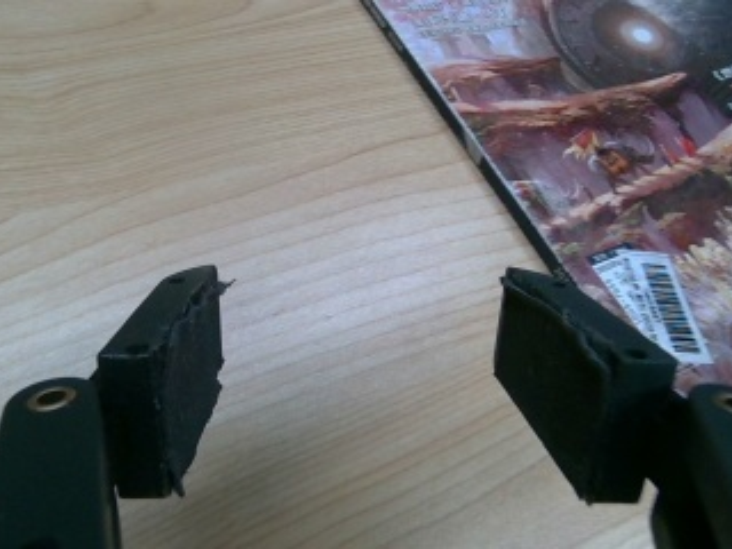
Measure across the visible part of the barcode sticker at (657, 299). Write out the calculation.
Physical size ≈ 4.3 cm
Edges: (622, 249), (700, 362)
Size in pixels = √((700 − 622)² + (362 − 249)²) = 137 px
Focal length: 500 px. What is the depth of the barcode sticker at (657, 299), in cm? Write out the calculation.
Depth = focal length × physical size ÷ size in pixels = 500 × 4.3 ÷ 137 = 15.7 cm
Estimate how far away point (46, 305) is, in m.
0.13
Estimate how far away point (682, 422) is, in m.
0.06
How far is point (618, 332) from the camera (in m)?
0.07
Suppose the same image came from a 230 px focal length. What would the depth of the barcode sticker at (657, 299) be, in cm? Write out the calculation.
Depth = focal length × physical size ÷ size in pixels = 230 × 4.3 ÷ 137 = 7.2 cm
